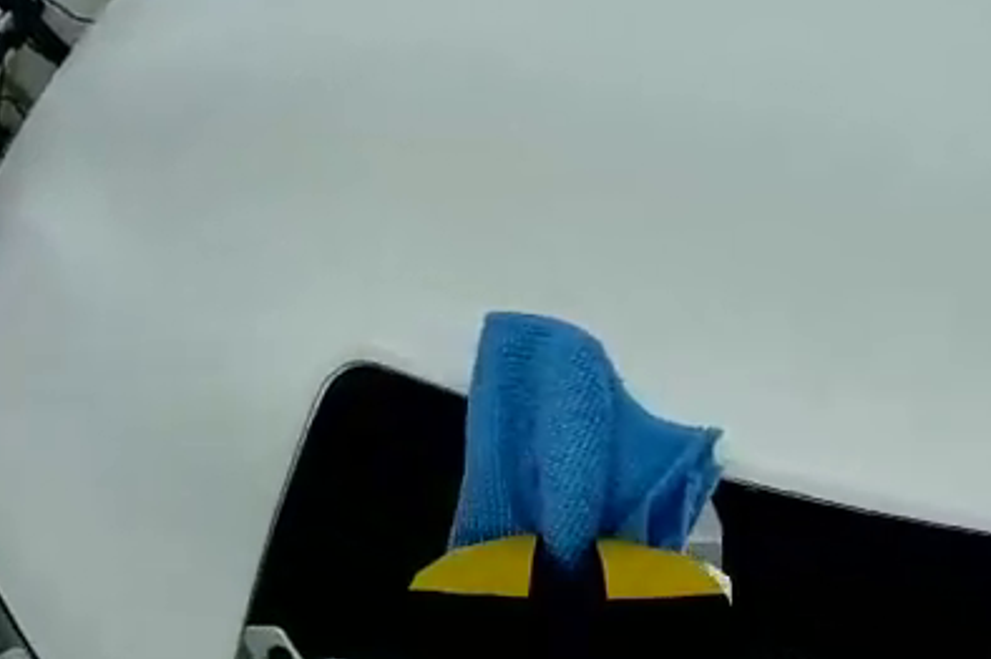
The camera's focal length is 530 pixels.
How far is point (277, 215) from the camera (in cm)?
20.1
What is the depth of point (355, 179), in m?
0.199
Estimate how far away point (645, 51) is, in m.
0.200
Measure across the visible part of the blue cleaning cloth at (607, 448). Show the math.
True size ≈ 5.9 cm
Opposite edges: (467, 427), (718, 466)
Size in pixels = √((718 − 467)² + (466 − 427)²) = 254 px
